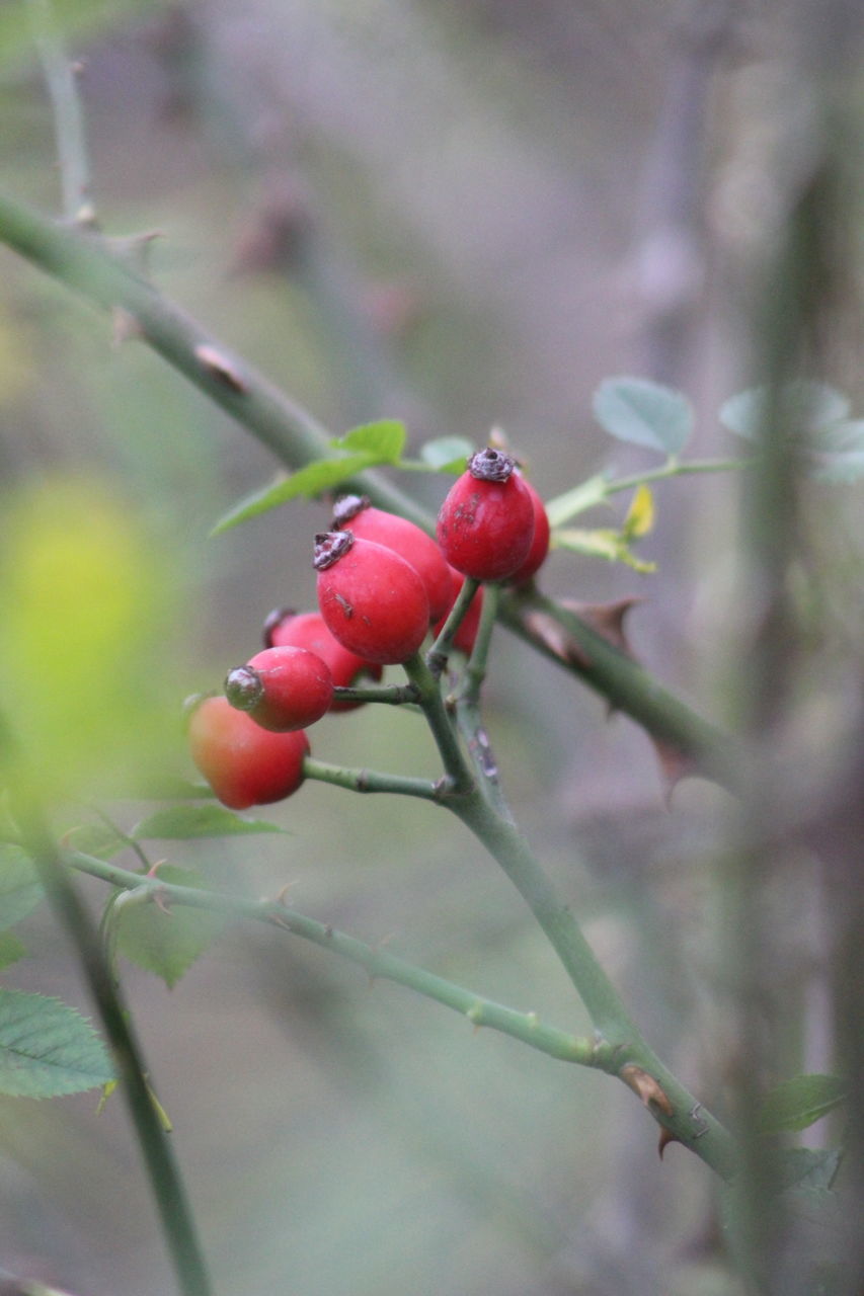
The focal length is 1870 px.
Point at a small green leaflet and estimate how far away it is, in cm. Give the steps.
Location: (324, 471)
Edge pixels: (211, 533), (405, 431)
Size in pixels = sqrt((405 - 211)**2 + (533 - 431)**2) = 219 px
Actual size ~ 2.7 cm
Depth = focal length * actual size / size in pixels = 1870 * 2.7 / 219 = 23.1 cm
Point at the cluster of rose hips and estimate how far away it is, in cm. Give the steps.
Location: (364, 621)
Edge pixels: (203, 774), (522, 476)
Size in pixels = sqrt((522 - 203)**2 + (774 - 476)**2) = 437 px
Actual size ~ 4.6 cm
Depth = focal length * actual size / size in pixels = 1870 * 4.6 / 437 = 19.7 cm
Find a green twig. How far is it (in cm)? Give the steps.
Location: (364, 959)
Edge pixels: (68, 851), (613, 1060)
Size in pixels = sqrt((613 - 68)**2 + (1060 - 851)**2) = 584 px
Actual size ~ 5.8 cm
Depth = focal length * actual size / size in pixels = 1870 * 5.8 / 584 = 18.6 cm
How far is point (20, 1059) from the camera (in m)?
0.17
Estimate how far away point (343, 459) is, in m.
0.23
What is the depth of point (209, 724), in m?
0.20
